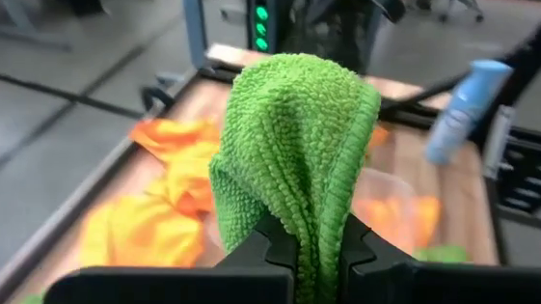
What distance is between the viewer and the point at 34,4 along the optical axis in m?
3.17

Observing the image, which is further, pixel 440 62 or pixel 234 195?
pixel 440 62

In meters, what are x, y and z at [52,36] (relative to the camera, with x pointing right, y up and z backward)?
(-1.892, 1.005, -2.712)

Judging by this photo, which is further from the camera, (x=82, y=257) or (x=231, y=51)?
(x=231, y=51)

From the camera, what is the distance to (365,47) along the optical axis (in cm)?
69.8

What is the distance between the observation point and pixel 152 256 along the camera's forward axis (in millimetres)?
494

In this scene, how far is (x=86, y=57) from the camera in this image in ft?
8.32

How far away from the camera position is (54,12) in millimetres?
3071

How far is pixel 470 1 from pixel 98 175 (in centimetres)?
412.4

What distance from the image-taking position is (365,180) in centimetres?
64.1

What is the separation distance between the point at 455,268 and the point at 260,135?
0.192 feet

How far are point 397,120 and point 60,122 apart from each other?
6.806 ft

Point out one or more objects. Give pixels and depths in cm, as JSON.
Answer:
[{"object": "green towel", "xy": [296, 141], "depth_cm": 8.8}]

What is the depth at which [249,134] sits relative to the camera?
8.8 cm

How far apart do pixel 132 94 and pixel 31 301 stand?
1.98m

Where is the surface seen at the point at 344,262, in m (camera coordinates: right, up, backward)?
(0.015, -0.022, -0.062)

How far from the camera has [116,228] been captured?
498mm
